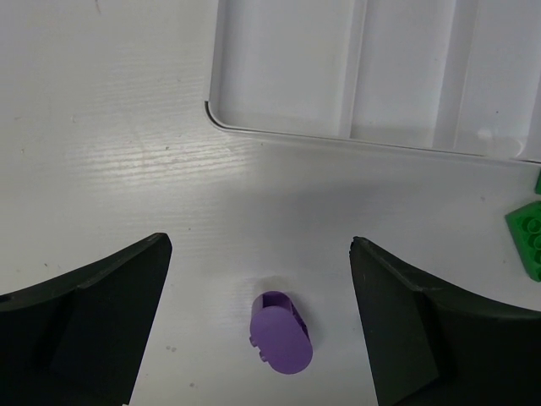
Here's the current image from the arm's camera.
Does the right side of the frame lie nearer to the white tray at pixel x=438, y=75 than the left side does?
yes
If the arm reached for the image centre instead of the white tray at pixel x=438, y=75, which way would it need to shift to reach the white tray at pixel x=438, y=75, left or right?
right
